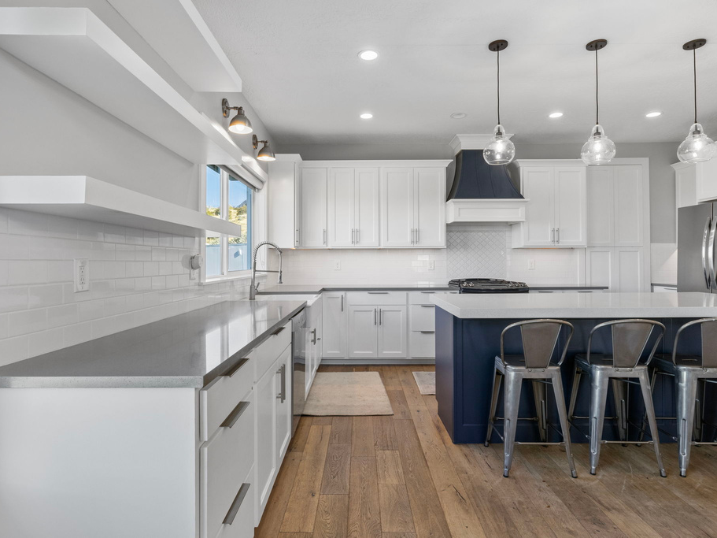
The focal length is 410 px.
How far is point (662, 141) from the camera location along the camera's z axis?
501cm

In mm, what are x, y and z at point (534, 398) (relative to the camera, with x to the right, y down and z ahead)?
(1082, 791, 2521)

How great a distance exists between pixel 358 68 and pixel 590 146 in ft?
5.73

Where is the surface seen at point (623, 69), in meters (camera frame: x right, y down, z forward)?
(2.04, -1.53, 3.15)

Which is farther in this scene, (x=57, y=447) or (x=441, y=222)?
(x=441, y=222)

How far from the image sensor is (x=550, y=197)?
484 centimetres

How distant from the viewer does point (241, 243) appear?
13.4 feet

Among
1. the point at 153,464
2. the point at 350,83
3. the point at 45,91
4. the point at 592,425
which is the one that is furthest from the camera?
the point at 350,83

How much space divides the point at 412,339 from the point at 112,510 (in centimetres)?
381

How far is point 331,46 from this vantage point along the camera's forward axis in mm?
2825

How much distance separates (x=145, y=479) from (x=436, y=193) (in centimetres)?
431

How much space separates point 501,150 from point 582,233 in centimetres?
275

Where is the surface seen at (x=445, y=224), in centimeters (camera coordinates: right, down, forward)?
(104, -53, 491)

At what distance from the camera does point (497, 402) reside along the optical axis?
8.48ft

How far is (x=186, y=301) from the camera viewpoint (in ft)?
8.20

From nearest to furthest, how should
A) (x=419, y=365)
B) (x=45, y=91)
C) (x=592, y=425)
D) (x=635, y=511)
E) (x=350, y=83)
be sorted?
(x=45, y=91)
(x=635, y=511)
(x=592, y=425)
(x=350, y=83)
(x=419, y=365)

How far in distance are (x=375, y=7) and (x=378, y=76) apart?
0.89m

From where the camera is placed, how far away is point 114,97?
5.01ft

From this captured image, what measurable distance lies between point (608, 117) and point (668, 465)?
3370 mm

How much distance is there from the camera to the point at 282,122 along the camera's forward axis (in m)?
4.36

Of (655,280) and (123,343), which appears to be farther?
(655,280)

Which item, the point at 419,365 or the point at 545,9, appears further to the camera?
the point at 419,365

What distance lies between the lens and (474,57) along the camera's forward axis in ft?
9.70
